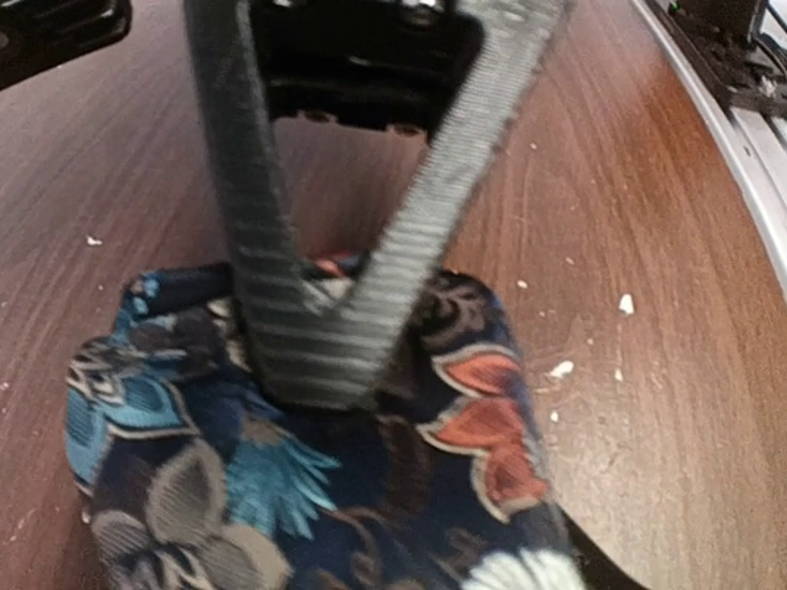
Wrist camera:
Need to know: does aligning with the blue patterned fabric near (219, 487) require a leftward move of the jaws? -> yep
